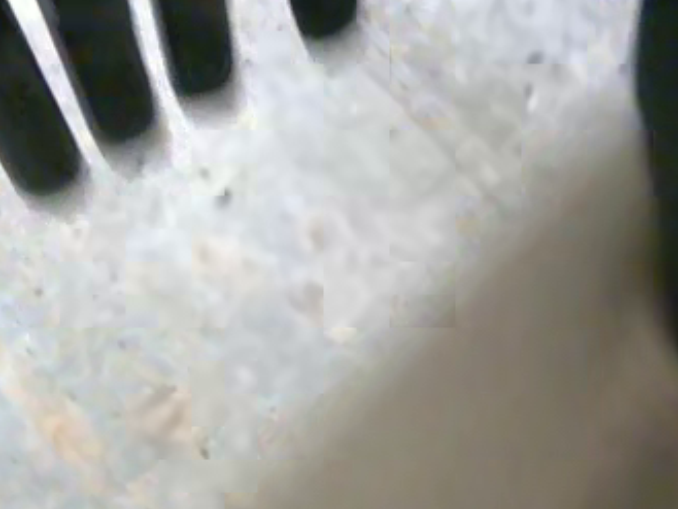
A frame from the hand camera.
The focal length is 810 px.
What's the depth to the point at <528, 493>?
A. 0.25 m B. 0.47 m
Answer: B
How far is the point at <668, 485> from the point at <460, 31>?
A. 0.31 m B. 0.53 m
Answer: A
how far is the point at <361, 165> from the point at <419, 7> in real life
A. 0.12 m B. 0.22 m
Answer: A
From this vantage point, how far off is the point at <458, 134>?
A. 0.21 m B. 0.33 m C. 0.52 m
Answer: C
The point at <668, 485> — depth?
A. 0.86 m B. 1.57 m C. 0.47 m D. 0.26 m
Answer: C
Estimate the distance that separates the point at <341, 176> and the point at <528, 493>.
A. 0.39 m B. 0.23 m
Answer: B
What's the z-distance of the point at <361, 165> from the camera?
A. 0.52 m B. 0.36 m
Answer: A
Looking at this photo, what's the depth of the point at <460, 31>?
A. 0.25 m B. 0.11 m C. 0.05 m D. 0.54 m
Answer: D
